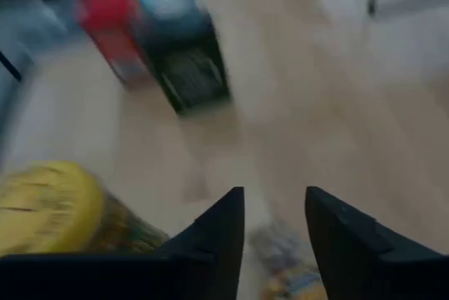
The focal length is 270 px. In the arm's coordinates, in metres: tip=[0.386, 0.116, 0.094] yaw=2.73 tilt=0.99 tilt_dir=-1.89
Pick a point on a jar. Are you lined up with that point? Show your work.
Jar: pixel (272, 245)
Where the gripper would land if lowered straight down: (284, 262)
Error right in the picture ≈ -0.008 m
Error up in the picture ≈ 0.012 m
Picture right, in the arm's axes = (cos(yaw), sin(yaw)) = (cos(2.73), sin(2.73)) = (-0.916, 0.400)
Picture up, in the arm's axes = (-sin(yaw), cos(yaw)) = (-0.400, -0.916)
Move = error right × picture right + error up × picture up = -0.008 × (-0.916, 0.400) + 0.012 × (-0.400, -0.916) = (0.003, -0.014) m
Goal = tip + move = (0.386, 0.116) + (0.003, -0.014) = (0.389, 0.102) m
Length of the move = √(0.003² + (-0.014)²) = 0.014 m
Lined up (within 0.02 m)? 0.014 < 0.02, so yes
